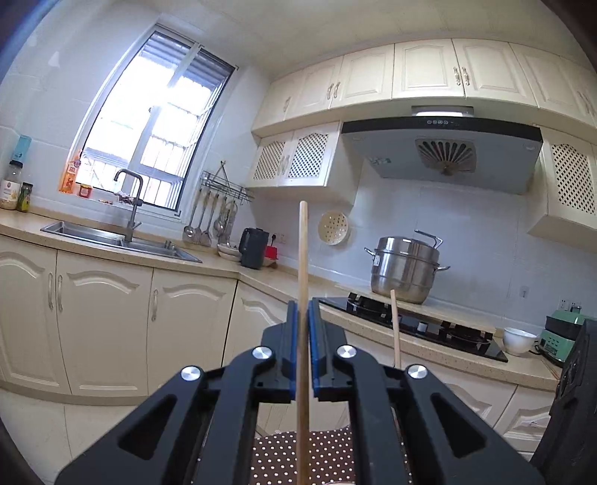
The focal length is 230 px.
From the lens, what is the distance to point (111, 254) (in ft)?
2.065

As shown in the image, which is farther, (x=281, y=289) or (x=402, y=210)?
(x=402, y=210)

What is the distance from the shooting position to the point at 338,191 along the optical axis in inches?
50.45

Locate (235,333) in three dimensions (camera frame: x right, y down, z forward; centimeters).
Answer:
(-32.1, 41.5, 105.6)

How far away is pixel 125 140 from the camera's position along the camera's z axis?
1.019m

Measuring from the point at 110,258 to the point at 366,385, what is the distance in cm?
91.4

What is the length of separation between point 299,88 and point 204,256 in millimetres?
1304

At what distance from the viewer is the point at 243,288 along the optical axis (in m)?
1.066

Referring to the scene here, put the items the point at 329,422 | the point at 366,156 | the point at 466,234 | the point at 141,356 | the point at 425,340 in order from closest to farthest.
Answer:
the point at 425,340 < the point at 329,422 < the point at 141,356 < the point at 466,234 < the point at 366,156

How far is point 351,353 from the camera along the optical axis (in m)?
0.078

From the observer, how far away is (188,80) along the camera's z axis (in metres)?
1.202

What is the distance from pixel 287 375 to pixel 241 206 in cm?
171.5

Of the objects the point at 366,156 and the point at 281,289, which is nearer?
the point at 281,289

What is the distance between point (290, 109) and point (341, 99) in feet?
1.344

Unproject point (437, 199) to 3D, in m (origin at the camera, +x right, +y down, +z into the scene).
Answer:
(0.757, -0.277, 1.083)

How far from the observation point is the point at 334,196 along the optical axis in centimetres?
134.8

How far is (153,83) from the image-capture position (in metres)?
1.015
